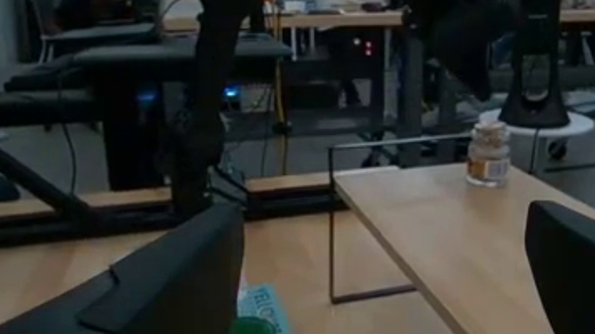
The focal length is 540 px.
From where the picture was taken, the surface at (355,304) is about 61 cm away.
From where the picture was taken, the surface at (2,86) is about 118 cm away.
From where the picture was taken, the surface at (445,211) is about 48 cm away.
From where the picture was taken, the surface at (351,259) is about 70 cm away.
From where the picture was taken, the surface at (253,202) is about 85 cm away.
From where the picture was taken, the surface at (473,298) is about 35 cm away.
